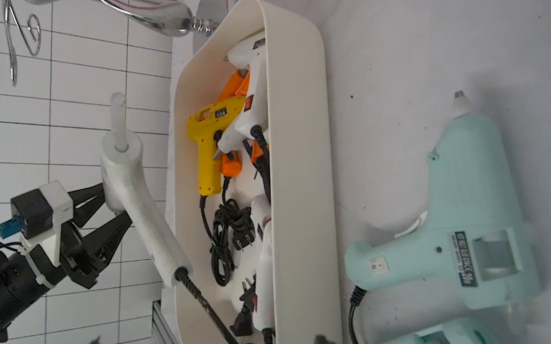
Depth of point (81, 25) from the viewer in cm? Somewhere near 68.4 centimetres.
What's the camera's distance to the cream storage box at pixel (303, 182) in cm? Somewhere near 28.9 centimetres.
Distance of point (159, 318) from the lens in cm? The camera is 78.3 centimetres from point (159, 318).
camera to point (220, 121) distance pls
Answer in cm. Its depth is about 42.7 centimetres.
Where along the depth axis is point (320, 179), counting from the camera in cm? It's 30.4 centimetres away.
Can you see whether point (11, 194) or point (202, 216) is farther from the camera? Point (11, 194), I'd say.
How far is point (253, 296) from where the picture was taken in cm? Maybe 39.6 centimetres.
